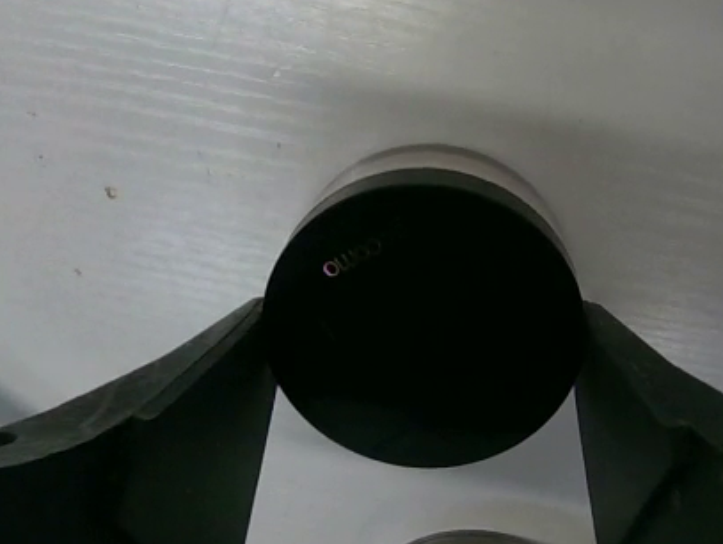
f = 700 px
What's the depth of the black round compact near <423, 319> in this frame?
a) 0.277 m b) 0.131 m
b
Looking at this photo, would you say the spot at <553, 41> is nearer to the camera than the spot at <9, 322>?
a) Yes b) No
a
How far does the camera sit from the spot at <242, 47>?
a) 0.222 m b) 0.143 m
b
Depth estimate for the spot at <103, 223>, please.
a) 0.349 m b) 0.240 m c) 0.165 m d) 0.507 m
c
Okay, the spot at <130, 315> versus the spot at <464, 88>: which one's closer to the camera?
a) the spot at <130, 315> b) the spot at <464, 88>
b
